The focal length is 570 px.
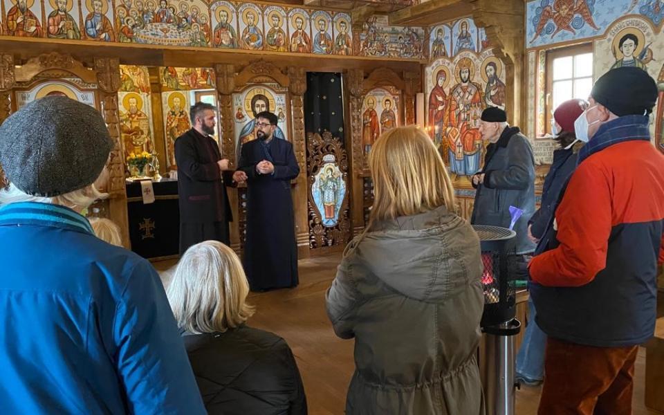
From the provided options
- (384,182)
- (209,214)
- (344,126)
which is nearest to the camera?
(384,182)

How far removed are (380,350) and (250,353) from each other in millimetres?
396

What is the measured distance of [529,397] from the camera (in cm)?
321

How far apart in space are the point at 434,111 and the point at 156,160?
459cm

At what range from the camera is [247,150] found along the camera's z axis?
5.69 metres

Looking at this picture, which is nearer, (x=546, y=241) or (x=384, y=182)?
(x=384, y=182)

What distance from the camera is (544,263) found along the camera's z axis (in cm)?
213

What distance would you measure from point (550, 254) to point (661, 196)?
1.42 feet

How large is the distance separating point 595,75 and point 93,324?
19.8ft

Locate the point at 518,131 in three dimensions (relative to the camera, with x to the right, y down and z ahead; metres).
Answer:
(1.34, -0.54, 4.05)

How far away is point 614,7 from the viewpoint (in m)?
5.66

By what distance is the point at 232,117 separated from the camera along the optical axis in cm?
668

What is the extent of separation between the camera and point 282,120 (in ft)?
23.1

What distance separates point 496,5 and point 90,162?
6203 millimetres

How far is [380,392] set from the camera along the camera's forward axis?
1.75 m

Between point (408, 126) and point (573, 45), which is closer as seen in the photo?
point (408, 126)

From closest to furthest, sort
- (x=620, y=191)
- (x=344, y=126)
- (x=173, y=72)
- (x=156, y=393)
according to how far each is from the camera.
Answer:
(x=156, y=393) → (x=620, y=191) → (x=344, y=126) → (x=173, y=72)

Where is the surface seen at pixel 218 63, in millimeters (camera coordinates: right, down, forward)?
(-1313, -1656, 6523)

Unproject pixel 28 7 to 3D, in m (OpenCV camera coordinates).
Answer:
(-2.96, -1.95, 5.51)

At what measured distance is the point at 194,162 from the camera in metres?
5.13

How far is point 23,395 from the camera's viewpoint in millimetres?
1002

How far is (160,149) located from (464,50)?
5361mm
